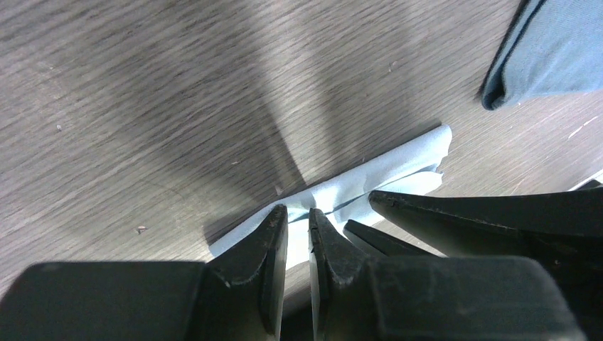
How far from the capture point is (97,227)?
11.0cm

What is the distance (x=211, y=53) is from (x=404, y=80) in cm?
8.1

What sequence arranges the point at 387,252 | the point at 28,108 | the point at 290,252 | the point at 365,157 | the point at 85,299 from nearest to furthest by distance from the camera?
1. the point at 85,299
2. the point at 28,108
3. the point at 387,252
4. the point at 365,157
5. the point at 290,252

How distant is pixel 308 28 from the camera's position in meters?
0.096

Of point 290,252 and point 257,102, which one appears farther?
point 290,252

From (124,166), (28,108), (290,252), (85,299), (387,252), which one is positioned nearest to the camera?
(85,299)

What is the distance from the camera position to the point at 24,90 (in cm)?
7.4

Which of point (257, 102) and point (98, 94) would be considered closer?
point (98, 94)

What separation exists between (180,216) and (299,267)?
9.8 cm

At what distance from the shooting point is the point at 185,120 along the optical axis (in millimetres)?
98

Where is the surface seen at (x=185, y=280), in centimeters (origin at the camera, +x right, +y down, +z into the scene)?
(-1.3, 1.2, 3.3)

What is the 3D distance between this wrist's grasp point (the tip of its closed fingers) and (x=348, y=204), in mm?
32

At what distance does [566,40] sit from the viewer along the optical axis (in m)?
0.156

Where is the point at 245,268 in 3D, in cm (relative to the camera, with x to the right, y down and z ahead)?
(-1.3, 2.3, 7.3)

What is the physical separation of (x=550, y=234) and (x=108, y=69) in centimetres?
13.5

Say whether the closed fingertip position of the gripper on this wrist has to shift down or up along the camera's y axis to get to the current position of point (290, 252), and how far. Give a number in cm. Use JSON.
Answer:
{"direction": "down", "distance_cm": 2.9}

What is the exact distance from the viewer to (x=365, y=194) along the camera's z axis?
167mm

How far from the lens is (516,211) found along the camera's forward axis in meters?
0.106

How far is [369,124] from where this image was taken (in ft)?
0.451

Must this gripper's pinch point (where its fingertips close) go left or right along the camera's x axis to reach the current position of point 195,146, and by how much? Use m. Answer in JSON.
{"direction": "left", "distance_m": 0.034}

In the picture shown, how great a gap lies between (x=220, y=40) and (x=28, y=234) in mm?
89

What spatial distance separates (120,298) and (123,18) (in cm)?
7.0

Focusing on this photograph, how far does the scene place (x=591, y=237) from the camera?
3.32 inches

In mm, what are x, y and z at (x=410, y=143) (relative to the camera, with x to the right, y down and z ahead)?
(57, -15, 160)

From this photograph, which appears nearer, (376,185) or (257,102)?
(257,102)

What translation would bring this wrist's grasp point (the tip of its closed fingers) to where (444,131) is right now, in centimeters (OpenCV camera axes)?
(7.8, -4.0, 1.2)

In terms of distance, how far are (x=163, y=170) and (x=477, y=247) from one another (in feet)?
0.402
